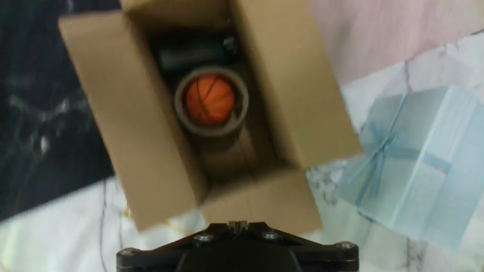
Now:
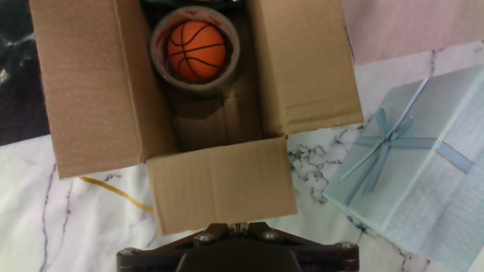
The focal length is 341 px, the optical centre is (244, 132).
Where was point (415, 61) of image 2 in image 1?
[392, 72]
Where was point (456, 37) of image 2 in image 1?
[424, 46]
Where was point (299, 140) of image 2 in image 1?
hidden
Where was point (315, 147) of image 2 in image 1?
hidden
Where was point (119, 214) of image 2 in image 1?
hidden
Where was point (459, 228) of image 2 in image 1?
[446, 212]
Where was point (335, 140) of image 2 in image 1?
hidden
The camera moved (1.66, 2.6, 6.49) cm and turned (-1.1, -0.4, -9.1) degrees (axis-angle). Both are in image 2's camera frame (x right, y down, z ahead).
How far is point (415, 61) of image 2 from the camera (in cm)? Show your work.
In image 1: (392, 72)
Lens distortion: small
With the camera's turn undone = (392, 72) rotated by (1.1, 0.4, 9.1) degrees = (403, 90)
Parallax in y = 90 - 61 = 29 px
Pixels from centre = 90 - 132 = -42 px
Depth = (focal length * move down - pixels from centre * move ahead) / parallax = (341 * 2.6 - (-42) * 6.49) / 29 = (886.6 - (-272.58)) / 29 = 1159.18 / 29 = 40.0 cm
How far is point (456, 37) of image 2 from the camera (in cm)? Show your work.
In image 1: (424, 46)
Lens distortion: small
With the camera's turn undone = (424, 46) rotated by (1.1, 0.4, 9.1) degrees = (440, 69)
Parallax in y = 69 - 37 = 32 px
Pixels from centre = 69 - 132 = -63 px
Depth = (focal length * move down - pixels from centre * move ahead) / parallax = (341 * 2.6 - (-63) * 6.49) / 32 = (886.6 - (-408.87)) / 32 = 1295.47 / 32 = 40.5 cm
